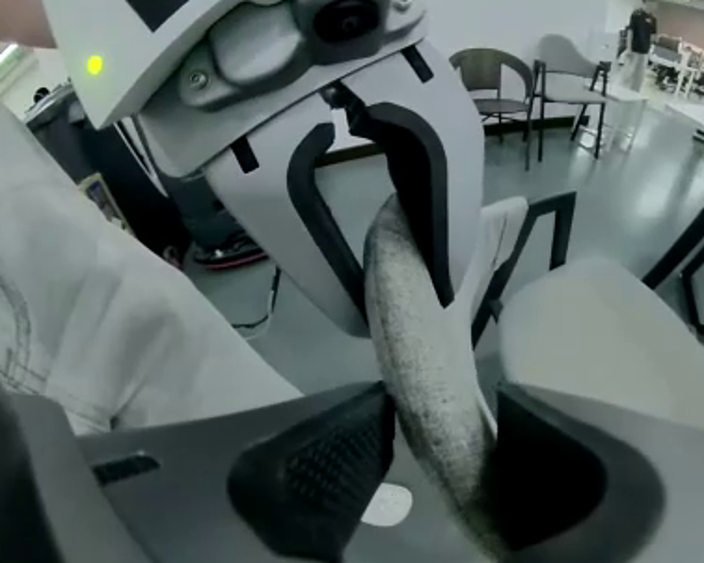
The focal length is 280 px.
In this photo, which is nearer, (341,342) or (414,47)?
(414,47)

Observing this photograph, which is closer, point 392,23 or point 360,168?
point 392,23

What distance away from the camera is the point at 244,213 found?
12.0 cm

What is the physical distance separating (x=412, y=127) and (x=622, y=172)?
2226mm

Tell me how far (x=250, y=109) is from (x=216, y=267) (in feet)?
4.906

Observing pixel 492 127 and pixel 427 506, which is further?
pixel 492 127

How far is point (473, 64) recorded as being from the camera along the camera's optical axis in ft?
4.196

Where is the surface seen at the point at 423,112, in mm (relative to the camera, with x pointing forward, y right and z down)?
(106, 28, -73)

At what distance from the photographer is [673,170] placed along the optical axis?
1.128 m

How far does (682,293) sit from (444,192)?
1.614 m

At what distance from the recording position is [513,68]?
1218 mm

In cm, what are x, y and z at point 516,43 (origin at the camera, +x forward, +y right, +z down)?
(119.8, 95.6, -153.1)

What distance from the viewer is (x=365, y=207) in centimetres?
159.5

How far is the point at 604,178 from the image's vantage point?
1.260 m

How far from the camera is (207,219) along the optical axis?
1277 mm

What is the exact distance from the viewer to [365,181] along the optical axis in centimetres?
174.9

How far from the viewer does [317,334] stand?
45.88 inches

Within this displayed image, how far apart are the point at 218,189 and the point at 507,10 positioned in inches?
80.75

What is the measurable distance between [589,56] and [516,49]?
0.725 m

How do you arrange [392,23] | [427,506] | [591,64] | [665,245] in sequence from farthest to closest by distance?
[591,64] > [665,245] > [427,506] > [392,23]

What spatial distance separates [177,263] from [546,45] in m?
2.684

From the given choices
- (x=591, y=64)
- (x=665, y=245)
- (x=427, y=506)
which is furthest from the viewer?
(x=591, y=64)

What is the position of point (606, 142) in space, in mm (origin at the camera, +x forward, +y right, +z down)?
(1400, 1896, -1059)
